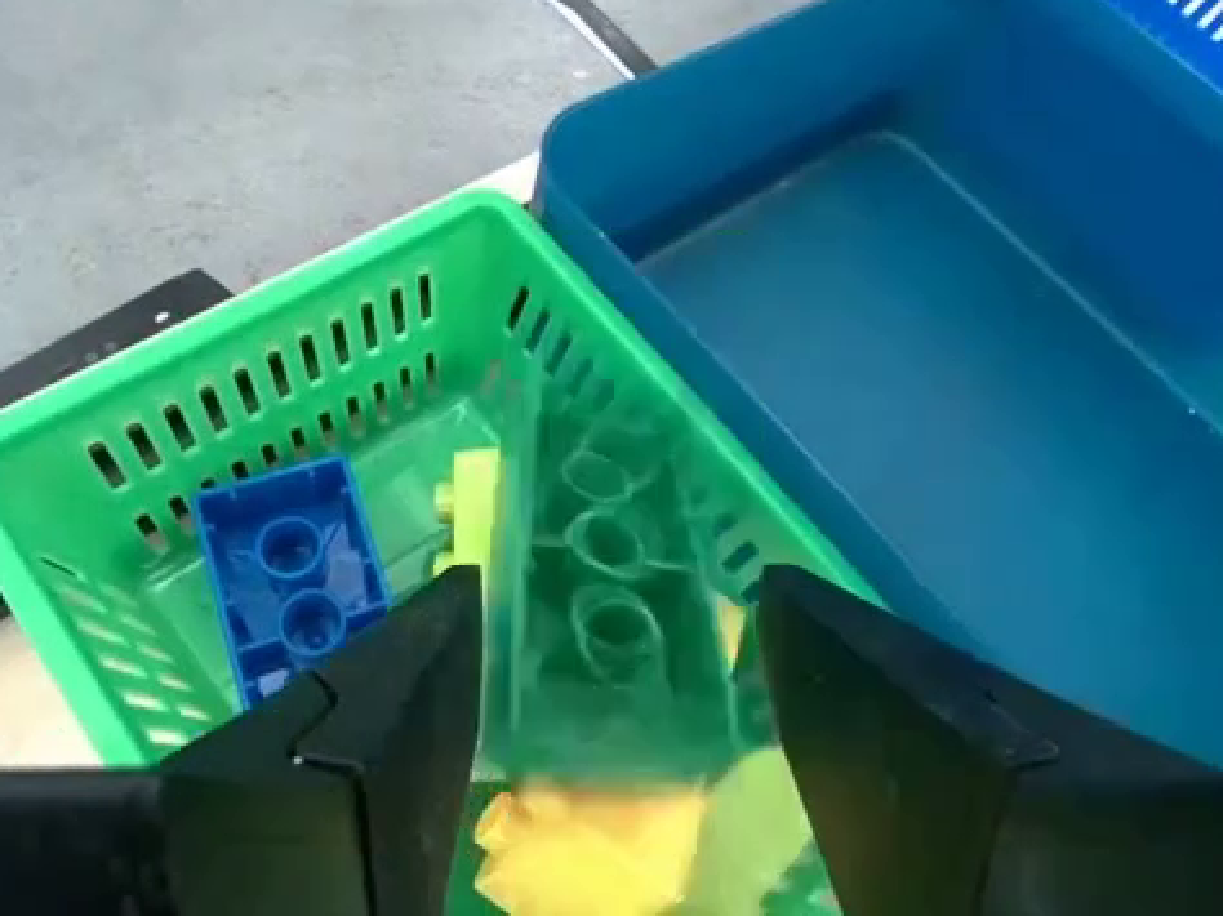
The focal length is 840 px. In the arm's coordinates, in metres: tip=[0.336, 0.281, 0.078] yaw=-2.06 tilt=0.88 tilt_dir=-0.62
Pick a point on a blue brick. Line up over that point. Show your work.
Blue brick: pixel (290, 568)
Spot straight below the gripper: (604, 648)
Error right in the picture ≈ -0.054 m
Error up in the picture ≈ 0.025 m
Picture right, in the arm's axes = (cos(yaw), sin(yaw)) = (cos(-2.06), sin(-2.06)) = (-0.470, -0.883)
Picture up, in the arm's axes = (-sin(yaw), cos(yaw)) = (0.883, -0.470)
Move = error right × picture right + error up × picture up = -0.054 × (-0.470, -0.883) + 0.025 × (0.883, -0.470) = (0.047, 0.036) m
Target = tip + move = (0.336, 0.281) + (0.047, 0.036) = (0.383, 0.317) m
Distance to move = √(0.047² + 0.036²) = 0.059 m
Lined up to begin with (within 0.02 m)? 0.059 ≥ 0.02, so no
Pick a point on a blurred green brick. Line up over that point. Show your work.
Blurred green brick: pixel (605, 543)
Spot straight below the gripper: (604, 648)
Error right in the picture ≈ 0.001 m
Error up in the picture ≈ 0.020 m
Picture right, in the arm's axes = (cos(yaw), sin(yaw)) = (cos(-2.06), sin(-2.06)) = (-0.470, -0.883)
Picture up, in the arm's axes = (-sin(yaw), cos(yaw)) = (0.883, -0.470)
Move = error right × picture right + error up × picture up = 0.001 × (-0.470, -0.883) + 0.020 × (0.883, -0.470) = (0.017, -0.010) m
Target = tip + move = (0.336, 0.281) + (0.017, -0.010) = (0.353, 0.271) m
Distance to move = √(0.017² + (-0.010)²) = 0.01972 m
Lined up to begin with (within 0.02 m)? 0.01972 < 0.02, so yes
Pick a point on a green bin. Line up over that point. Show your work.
Green bin: pixel (192, 401)
Spot straight below the gripper: (604, 648)
Error right in the picture ≈ -0.074 m
Error up in the picture ≈ 0.049 m
Picture right, in the arm's axes = (cos(yaw), sin(yaw)) = (cos(-2.06), sin(-2.06)) = (-0.470, -0.883)
Picture up, in the arm's axes = (-sin(yaw), cos(yaw)) = (0.883, -0.470)
Move = error right × picture right + error up × picture up = -0.074 × (-0.470, -0.883) + 0.049 × (0.883, -0.470) = (0.078, 0.042) m
Target = tip + move = (0.336, 0.281) + (0.078, 0.042) = (0.414, 0.323) m
Distance to move = √(0.078² + 0.042²) = 0.089 m
Lined up to begin with (within 0.02 m)? 0.089 ≥ 0.02, so no
